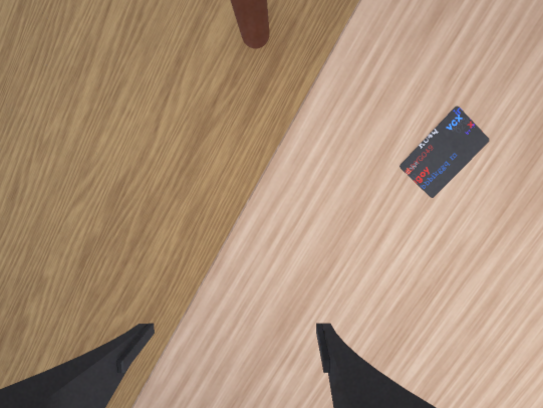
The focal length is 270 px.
How far is the card near (x=445, y=152) from me, looking through this camera? No need to be exact.
278 millimeters from the camera.
What's the range from the camera to point (x=269, y=272)? No need to be exact.
308 millimeters or so.
Depth to point (x=418, y=12), please. No need to be exact.
257 millimeters.
Could you check which is nearer to the camera, point (x=248, y=324) or point (x=118, y=406)?
I'd say point (x=248, y=324).
Next: point (x=222, y=394) or point (x=253, y=133), which is closer to the camera?
Going with point (x=222, y=394).
How far does the camera sit from point (x=113, y=297)? No need to be exact.
1015 millimeters from the camera.
Straight-line distance, the card near (x=445, y=152) to point (x=253, y=133)? No need to be exact.
My estimate is 691 millimeters.
